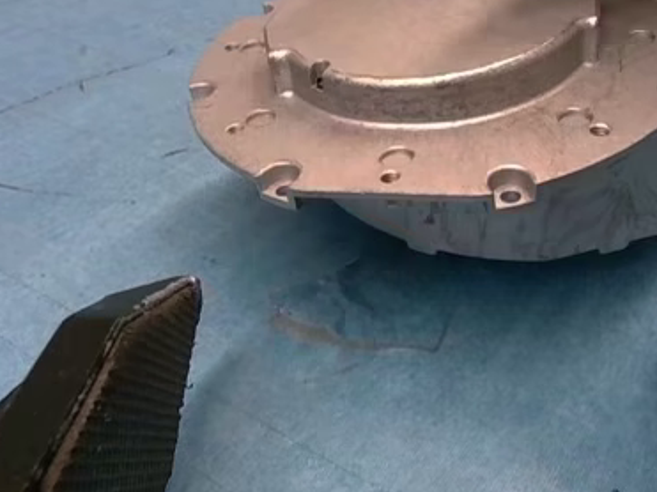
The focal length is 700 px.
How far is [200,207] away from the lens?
6.23 inches

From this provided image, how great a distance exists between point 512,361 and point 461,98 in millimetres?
46

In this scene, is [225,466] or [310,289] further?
[310,289]

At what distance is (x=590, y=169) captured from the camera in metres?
0.10

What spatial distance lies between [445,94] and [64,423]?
2.89 inches

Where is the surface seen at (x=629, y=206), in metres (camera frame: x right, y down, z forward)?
(0.050, -0.007, 0.114)

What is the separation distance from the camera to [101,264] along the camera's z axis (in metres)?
0.14

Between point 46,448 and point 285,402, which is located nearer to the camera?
point 46,448

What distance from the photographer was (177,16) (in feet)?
0.83

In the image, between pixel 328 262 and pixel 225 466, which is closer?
pixel 225 466

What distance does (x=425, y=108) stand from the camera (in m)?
0.11

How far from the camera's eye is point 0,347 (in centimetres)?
12.7

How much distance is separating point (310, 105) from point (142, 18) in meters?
0.15

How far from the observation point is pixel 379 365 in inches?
4.70

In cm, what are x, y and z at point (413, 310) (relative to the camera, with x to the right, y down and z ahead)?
(1.6, 1.2, 12.9)

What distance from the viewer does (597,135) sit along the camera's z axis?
0.10 meters

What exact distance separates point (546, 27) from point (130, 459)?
9.2 cm

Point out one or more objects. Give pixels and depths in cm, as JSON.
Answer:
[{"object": "lid", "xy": [427, 66], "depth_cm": 11.2}, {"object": "motor housing", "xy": [587, 197], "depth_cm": 10.8}]
